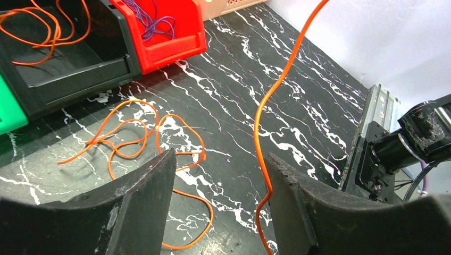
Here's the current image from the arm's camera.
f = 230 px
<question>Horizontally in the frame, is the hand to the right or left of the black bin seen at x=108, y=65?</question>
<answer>right</answer>
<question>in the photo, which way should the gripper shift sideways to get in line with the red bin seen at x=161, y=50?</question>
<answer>left</answer>
